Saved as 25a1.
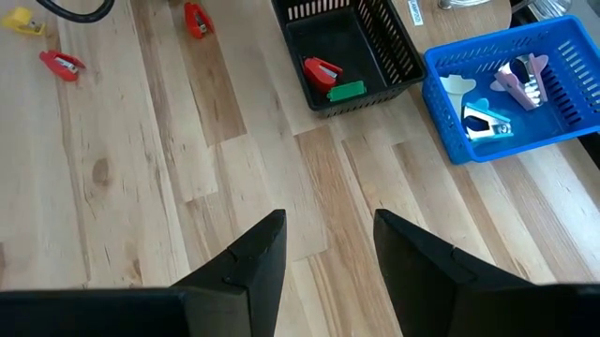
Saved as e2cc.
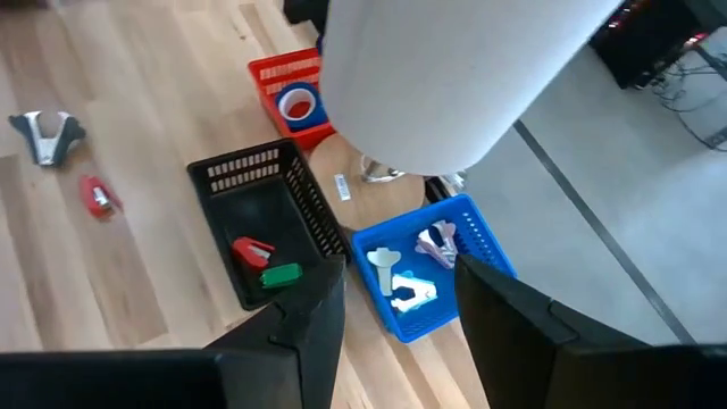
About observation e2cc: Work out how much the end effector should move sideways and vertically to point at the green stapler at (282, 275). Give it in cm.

Roughly 9.7 cm to the left and 13.5 cm down.

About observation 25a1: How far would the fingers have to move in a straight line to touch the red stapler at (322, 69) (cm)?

The red stapler at (322, 69) is 24.1 cm away.

